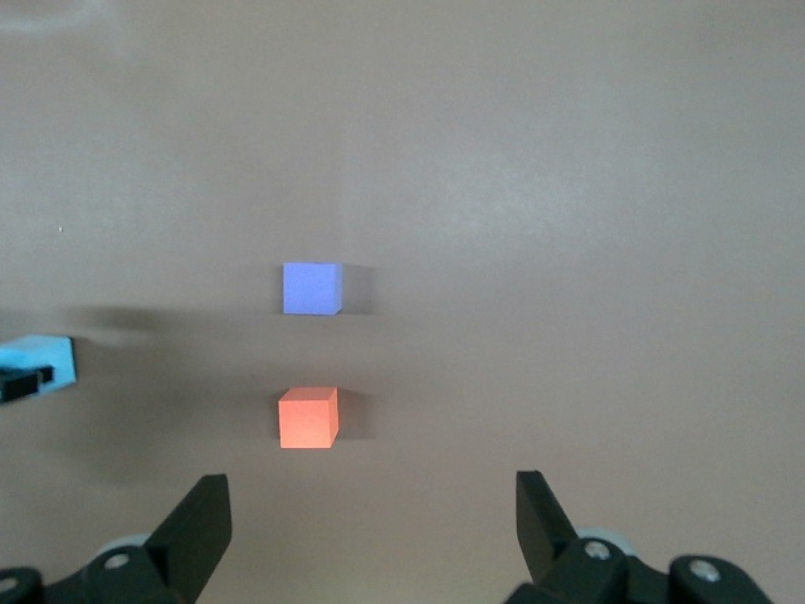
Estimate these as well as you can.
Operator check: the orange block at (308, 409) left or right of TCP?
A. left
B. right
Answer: A
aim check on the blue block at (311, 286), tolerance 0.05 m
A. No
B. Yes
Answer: A
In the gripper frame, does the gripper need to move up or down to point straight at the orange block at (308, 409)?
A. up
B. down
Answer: B
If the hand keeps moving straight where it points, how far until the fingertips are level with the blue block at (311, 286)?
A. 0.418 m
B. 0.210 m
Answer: A
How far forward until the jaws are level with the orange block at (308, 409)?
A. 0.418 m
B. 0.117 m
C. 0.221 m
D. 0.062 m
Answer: A
